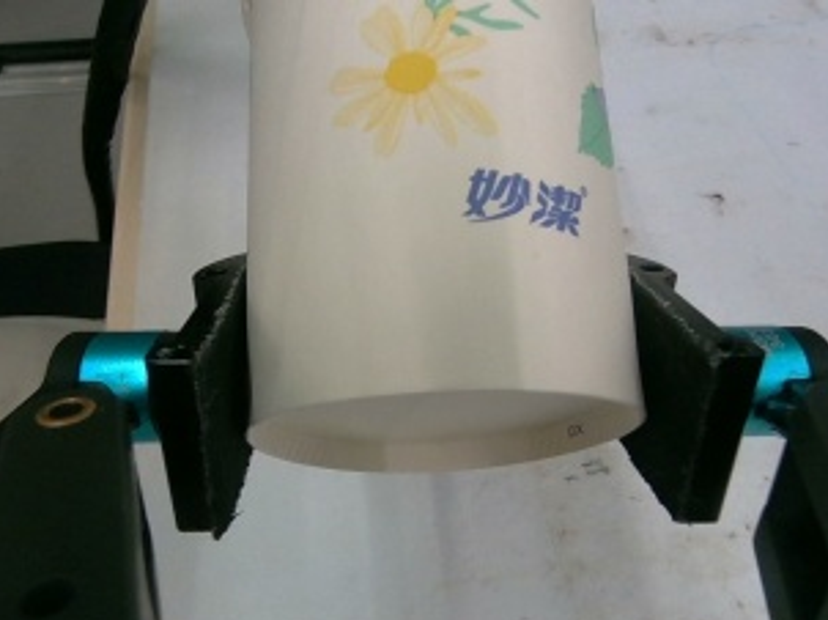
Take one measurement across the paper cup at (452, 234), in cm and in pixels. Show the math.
Physical size ≈ 5.3 cm
Opposite edges: (249, 236), (619, 234)
Apparent size = √((619 - 249)² + (236 - 234)²) = 370 px
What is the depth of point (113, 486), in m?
0.059
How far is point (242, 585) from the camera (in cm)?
19.0
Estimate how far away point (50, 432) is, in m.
0.066
